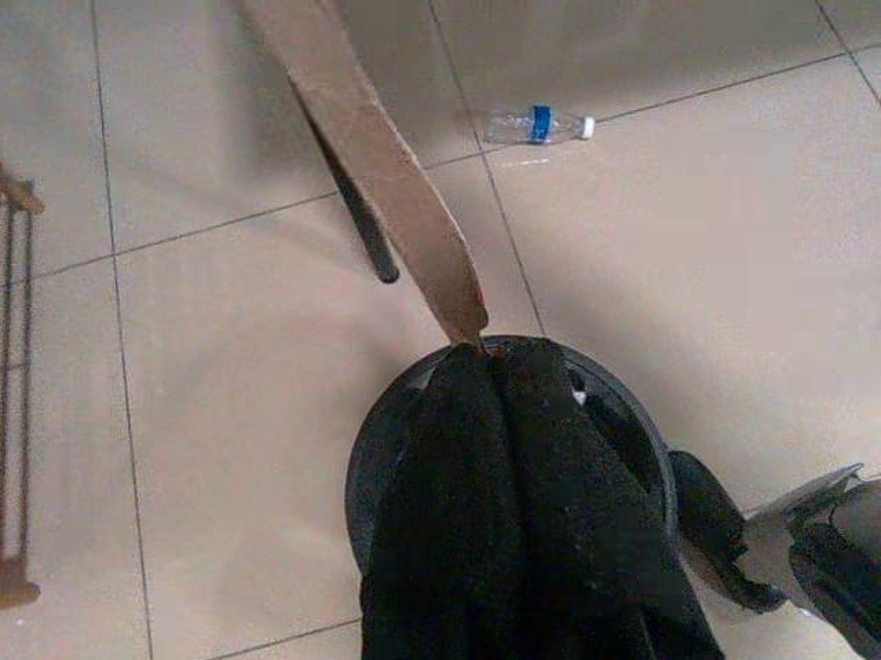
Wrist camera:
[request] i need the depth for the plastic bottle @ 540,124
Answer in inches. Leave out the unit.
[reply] 29.0
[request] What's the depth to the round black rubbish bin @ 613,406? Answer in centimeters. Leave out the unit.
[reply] 46.0
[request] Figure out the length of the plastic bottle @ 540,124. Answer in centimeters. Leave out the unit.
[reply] 14.4
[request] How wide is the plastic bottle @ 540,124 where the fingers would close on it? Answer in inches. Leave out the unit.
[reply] 1.9
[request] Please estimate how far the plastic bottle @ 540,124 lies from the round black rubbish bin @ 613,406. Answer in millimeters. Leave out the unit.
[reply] 435
